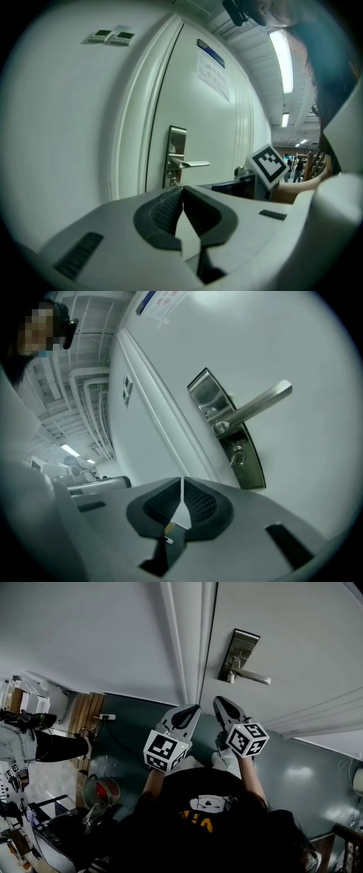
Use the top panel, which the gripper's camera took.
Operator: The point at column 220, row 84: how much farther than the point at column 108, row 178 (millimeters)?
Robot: 266 millimetres.
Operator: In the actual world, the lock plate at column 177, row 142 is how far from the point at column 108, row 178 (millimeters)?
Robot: 244 millimetres.
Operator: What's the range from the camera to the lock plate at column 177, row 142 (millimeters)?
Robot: 306 millimetres.
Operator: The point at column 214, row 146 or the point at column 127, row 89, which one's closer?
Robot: The point at column 127, row 89.
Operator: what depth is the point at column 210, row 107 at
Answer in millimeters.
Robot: 401 millimetres.
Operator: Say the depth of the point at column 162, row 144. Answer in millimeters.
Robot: 287 millimetres.
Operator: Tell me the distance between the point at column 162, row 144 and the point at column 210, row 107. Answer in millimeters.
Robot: 303 millimetres.
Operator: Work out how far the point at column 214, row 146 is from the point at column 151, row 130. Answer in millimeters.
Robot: 320 millimetres.
